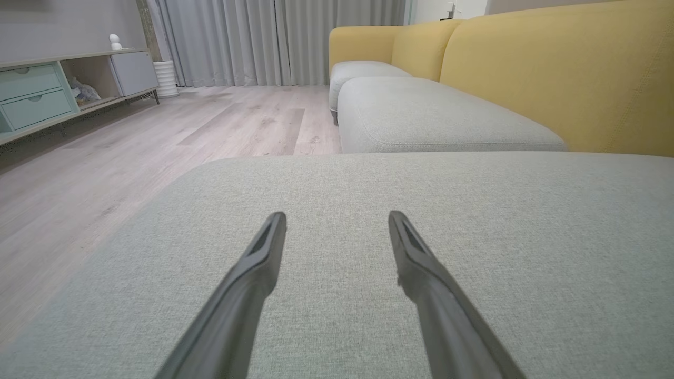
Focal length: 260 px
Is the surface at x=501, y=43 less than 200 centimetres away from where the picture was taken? Yes
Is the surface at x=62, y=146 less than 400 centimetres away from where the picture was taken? Yes
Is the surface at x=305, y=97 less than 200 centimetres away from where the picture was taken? No
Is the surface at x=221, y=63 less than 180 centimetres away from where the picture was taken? No
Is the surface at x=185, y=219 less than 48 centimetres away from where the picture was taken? Yes
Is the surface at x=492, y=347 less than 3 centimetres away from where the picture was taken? No
